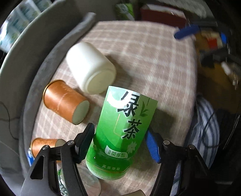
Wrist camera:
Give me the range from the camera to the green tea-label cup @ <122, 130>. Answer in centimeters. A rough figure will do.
About 8 centimeters
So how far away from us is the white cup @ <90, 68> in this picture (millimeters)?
About 126 millimeters
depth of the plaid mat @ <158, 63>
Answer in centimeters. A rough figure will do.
About 17 centimeters
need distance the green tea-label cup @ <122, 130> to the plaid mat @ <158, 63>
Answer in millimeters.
About 161 millimeters
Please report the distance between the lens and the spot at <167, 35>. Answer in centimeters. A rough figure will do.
About 19 centimeters
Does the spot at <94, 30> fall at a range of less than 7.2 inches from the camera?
No
